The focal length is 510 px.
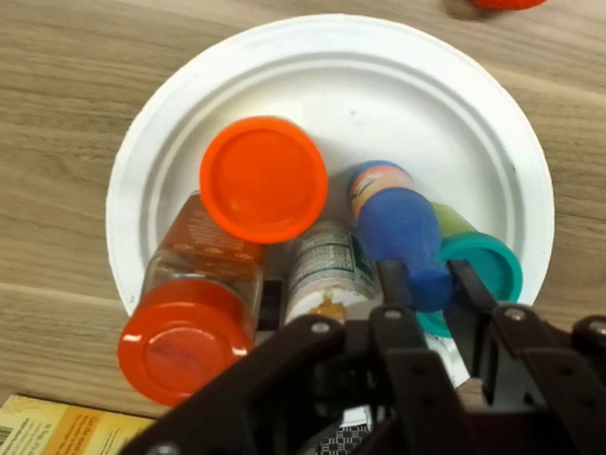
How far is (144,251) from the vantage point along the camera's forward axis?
26.1 centimetres

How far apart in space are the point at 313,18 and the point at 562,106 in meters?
0.129

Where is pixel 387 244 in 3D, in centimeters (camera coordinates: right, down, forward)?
(3.0, 0.6, 17.8)

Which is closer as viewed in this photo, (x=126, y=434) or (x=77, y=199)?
(x=77, y=199)

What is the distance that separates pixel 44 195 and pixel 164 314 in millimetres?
141

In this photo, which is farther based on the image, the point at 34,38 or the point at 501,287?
the point at 34,38

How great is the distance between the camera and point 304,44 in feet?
0.711

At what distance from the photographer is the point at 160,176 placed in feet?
0.811

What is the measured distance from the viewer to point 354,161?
0.254 metres

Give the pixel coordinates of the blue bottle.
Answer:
(400,222)

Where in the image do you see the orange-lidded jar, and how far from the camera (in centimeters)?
(263, 180), 20.2 centimeters

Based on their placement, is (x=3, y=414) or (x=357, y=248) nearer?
(x=357, y=248)

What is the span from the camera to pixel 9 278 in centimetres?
28.5

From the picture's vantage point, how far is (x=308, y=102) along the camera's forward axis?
243 millimetres

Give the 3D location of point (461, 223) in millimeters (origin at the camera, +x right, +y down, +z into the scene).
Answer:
(67, -2, 212)

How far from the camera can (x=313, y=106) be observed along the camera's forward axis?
0.798 feet

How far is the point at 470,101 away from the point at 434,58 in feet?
0.083

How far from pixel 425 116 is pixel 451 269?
107 mm

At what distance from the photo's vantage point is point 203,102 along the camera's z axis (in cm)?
22.9

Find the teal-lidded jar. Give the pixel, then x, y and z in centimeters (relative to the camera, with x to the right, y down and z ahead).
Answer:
(492, 262), at (7.5, 1.4, 19.5)

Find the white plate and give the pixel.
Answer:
(331, 35)
